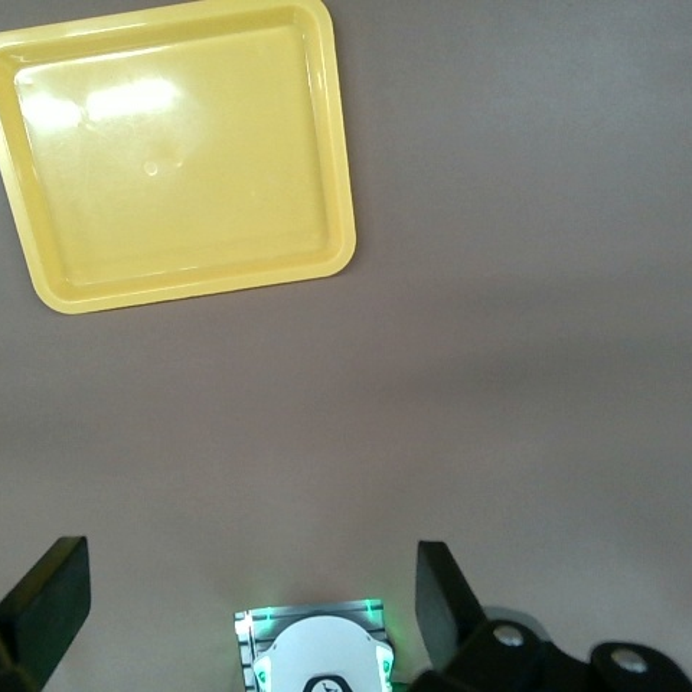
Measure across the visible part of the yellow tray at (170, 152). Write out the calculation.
Real span: about 33.8 cm
Edge pixels: (3, 178), (343, 126)
Span in pixels = sqrt((343 - 3)^2 + (178 - 126)^2) = 344 px
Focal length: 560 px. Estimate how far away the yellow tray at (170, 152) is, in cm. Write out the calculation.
Distance = focal length * real span / span in pixels = 560 * 33.8 / 344 = 55.0 cm
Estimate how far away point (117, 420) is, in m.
0.649
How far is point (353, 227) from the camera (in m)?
0.571
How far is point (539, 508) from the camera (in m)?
0.697
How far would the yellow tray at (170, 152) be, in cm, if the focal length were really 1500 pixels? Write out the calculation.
Distance = focal length * real span / span in pixels = 1500 * 33.8 / 344 = 147.4 cm
